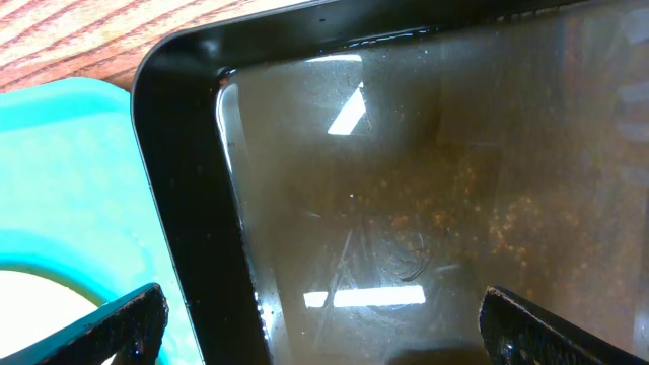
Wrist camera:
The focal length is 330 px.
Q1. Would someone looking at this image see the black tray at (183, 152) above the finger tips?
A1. Yes.

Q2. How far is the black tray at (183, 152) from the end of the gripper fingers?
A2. 0.076 m.

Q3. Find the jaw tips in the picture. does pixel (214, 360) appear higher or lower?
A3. Lower.

